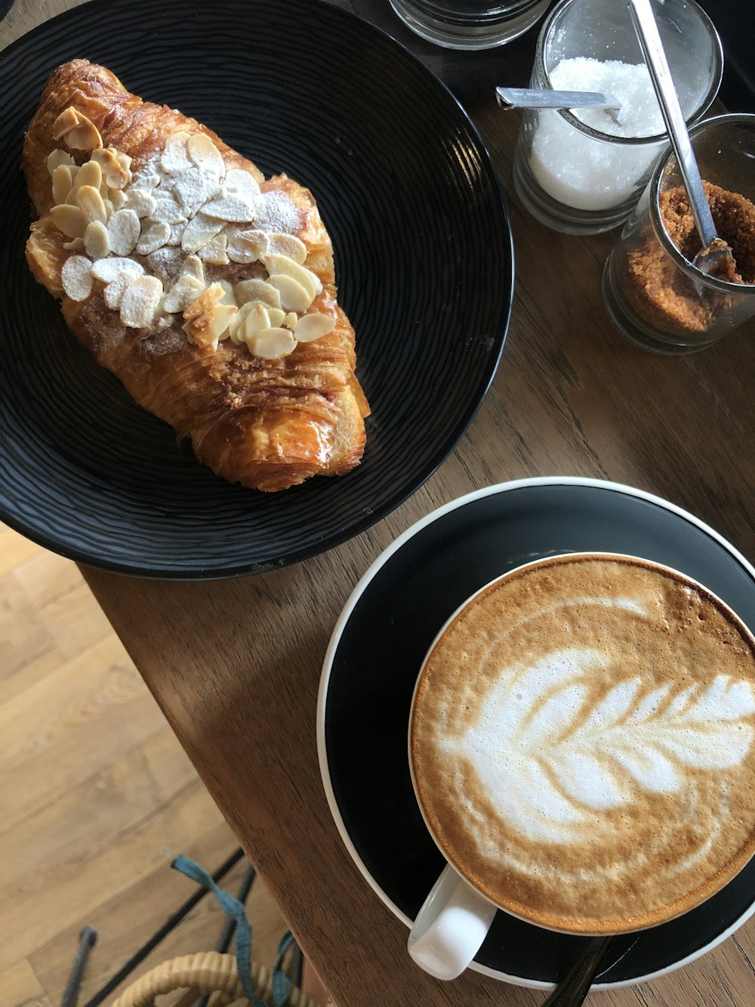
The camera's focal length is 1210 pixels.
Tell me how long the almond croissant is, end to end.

Roughly 15.6 cm

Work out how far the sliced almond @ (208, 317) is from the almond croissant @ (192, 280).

Roughly 1.4 cm

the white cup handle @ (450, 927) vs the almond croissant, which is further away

The almond croissant

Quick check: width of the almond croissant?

Roughly 8.7 cm

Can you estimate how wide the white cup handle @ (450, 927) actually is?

Roughly 2.0 cm

